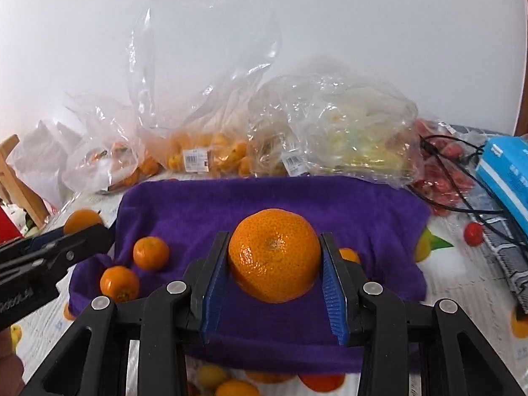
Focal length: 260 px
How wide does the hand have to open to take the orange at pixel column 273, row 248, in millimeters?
Just about 38mm.
